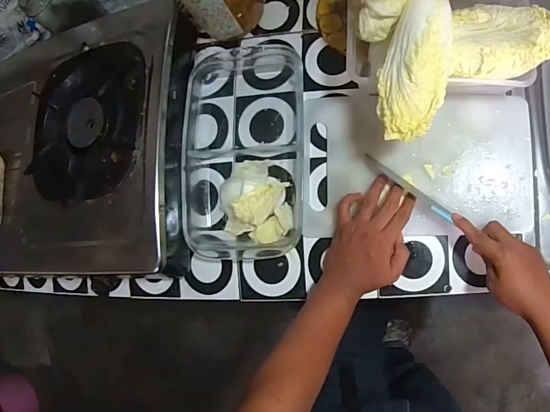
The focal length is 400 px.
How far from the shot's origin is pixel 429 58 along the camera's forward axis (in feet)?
1.278

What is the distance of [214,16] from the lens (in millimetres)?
519

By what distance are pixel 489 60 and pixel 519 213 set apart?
21.9 cm

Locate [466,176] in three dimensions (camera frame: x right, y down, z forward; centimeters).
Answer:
(25.5, -4.2, 49.7)

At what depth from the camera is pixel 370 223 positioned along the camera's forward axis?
1.625 ft

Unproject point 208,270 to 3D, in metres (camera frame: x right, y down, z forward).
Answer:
(-0.103, 0.094, 0.597)

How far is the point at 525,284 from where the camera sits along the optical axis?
388mm

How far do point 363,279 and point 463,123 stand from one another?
25.5 cm

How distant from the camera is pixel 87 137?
546 millimetres

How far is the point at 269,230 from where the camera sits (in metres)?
0.551

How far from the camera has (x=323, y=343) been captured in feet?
1.313

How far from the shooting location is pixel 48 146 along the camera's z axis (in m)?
0.530

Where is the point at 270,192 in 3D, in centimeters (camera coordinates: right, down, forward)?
(-0.6, -1.9, 55.7)

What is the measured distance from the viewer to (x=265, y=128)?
57.5cm

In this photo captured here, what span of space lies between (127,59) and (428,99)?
402 millimetres
